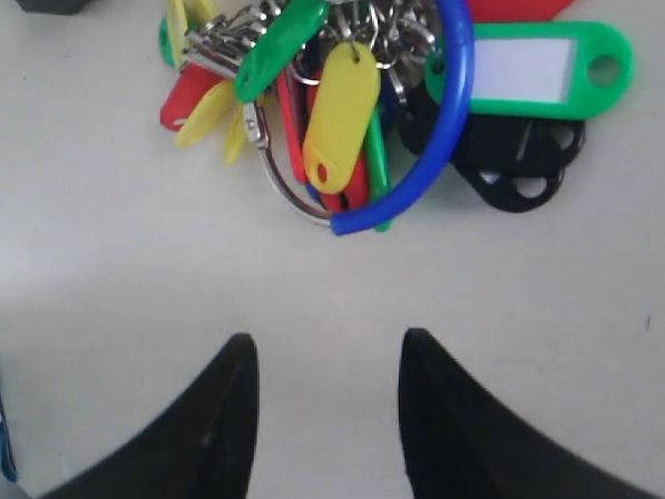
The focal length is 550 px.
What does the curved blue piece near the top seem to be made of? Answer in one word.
Plastic

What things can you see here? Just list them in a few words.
Colorful key tags, metal rings, a blue-coated hook, gripper fingers

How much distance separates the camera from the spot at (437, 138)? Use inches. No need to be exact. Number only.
5

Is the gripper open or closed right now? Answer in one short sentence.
The gripper is open.

